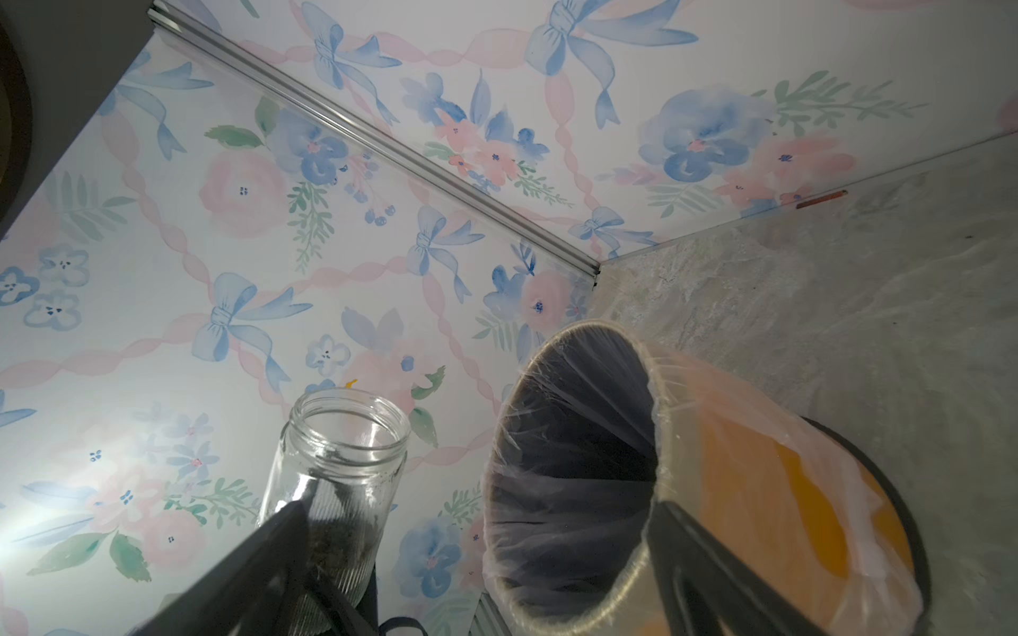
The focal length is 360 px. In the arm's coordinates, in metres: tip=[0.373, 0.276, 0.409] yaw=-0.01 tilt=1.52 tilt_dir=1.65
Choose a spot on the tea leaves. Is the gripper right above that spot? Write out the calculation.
Tea leaves: pixel (336, 541)
Spot straight below the gripper: below the image
Offset right in the image ~ -0.140 m
Offset up in the image ~ 0.052 m
Image right, in the arm's axes = (cos(yaw), sin(yaw)) = (cos(-0.01), sin(-0.01)) = (1.000, -0.010)
Image up, in the arm's axes = (-sin(yaw), cos(yaw)) = (0.010, 1.000)
Move = offset right * image right + offset up * image up = -0.140 * (1.000, -0.010) + 0.052 * (0.010, 1.000) = (-0.139, 0.053) m
New position = tip + move = (0.373, 0.276) + (-0.139, 0.053) = (0.234, 0.329) m
Distance to move = sqrt((-0.139)**2 + 0.053**2) = 0.149 m
Lined up (within 0.02 m)? 0.149 >= 0.02, so no
